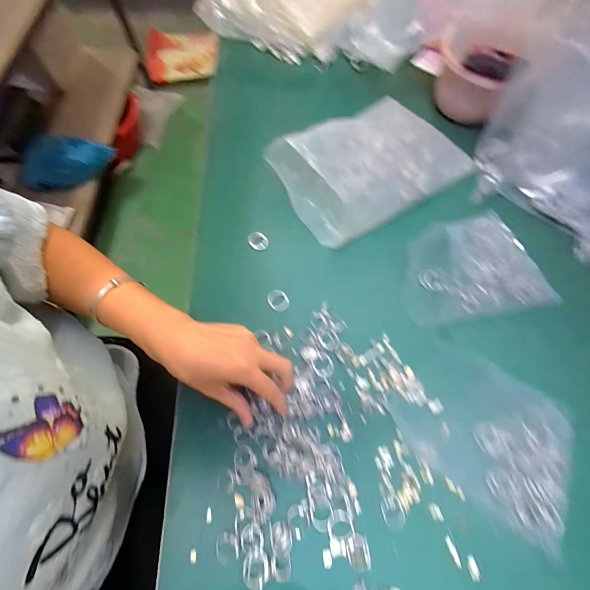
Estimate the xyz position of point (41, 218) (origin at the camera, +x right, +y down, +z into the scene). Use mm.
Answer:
(-254, -77, 302)

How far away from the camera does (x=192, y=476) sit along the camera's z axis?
29.1 cm

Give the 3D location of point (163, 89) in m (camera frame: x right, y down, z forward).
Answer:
(-0.680, -1.061, 1.560)

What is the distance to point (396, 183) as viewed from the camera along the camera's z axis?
424mm

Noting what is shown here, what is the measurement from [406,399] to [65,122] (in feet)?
6.426

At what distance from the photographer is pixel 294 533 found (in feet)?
0.904

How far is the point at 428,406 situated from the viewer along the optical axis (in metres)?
0.329

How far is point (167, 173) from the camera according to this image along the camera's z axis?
1.266 meters

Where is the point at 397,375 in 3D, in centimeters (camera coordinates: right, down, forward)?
(11.6, 9.1, 34.1)

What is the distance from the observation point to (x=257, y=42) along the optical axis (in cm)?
56.7

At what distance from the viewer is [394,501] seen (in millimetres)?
293

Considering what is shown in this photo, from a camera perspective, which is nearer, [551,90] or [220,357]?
[220,357]

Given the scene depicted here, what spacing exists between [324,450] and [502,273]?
30.6cm

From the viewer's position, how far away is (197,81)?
1.493m

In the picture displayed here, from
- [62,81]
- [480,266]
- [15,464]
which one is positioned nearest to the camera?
[15,464]

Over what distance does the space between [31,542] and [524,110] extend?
0.667 metres

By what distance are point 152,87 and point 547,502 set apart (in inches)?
82.09

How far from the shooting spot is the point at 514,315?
1.180 feet

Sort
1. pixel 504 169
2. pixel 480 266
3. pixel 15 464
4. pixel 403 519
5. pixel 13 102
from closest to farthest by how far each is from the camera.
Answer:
pixel 15 464, pixel 403 519, pixel 480 266, pixel 504 169, pixel 13 102

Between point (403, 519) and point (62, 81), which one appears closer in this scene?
point (403, 519)

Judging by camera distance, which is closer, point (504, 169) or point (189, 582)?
point (189, 582)

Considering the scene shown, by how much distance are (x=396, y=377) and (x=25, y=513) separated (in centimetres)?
31.7

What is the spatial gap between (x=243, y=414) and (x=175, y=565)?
135 mm
